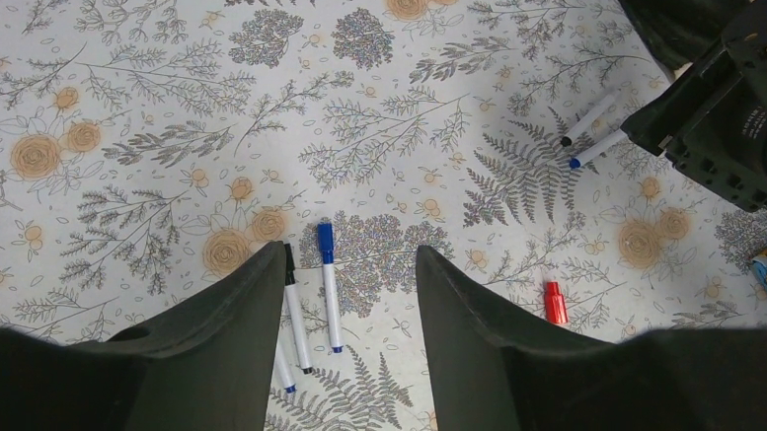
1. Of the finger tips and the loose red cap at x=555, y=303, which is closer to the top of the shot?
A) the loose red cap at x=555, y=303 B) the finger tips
B) the finger tips
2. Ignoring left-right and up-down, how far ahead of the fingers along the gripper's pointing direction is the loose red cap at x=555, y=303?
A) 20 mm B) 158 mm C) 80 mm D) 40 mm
C) 80 mm
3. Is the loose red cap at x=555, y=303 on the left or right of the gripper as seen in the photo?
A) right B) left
A) right
